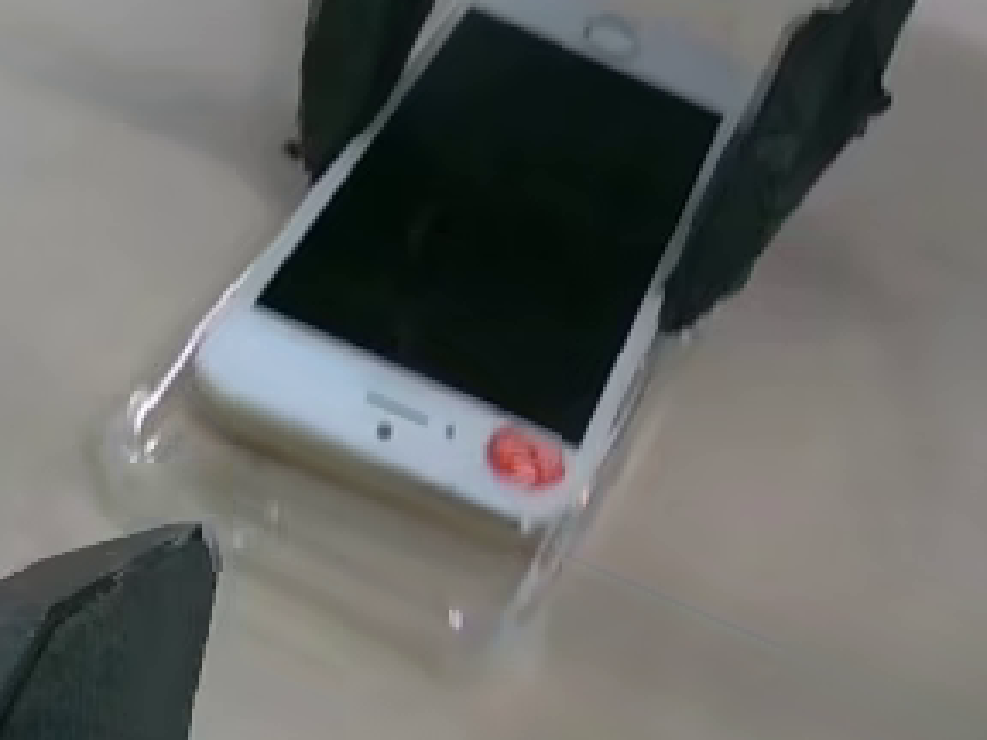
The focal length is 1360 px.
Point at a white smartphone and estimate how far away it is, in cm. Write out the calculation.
Location: (443, 327)
Edges: (323, 181), (661, 305)
Size in the image = sqrt((661 - 323)^2 + (305 - 181)^2) = 360 px
Real size: about 5.4 cm
Distance from the camera = focal length * real size / size in the image = 1360 * 5.4 / 360 = 20.4 cm
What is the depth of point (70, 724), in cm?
7.3
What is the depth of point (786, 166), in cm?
19.8
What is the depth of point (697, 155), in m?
0.229
